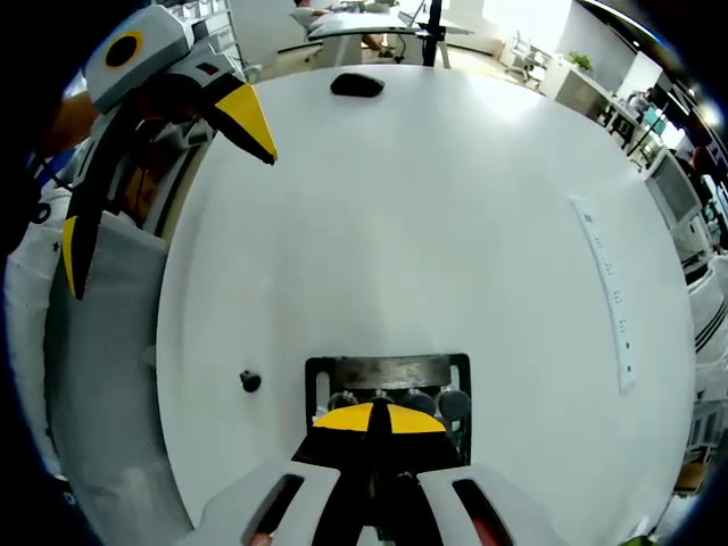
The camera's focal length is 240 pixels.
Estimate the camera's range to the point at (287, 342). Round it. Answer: 20 centimetres from the camera.
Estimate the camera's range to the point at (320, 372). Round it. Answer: 19 centimetres from the camera.
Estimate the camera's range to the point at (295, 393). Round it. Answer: 19 centimetres from the camera.
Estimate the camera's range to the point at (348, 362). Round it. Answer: 15 centimetres from the camera.
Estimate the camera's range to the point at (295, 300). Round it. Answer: 21 centimetres from the camera.
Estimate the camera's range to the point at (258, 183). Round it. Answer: 26 centimetres from the camera.
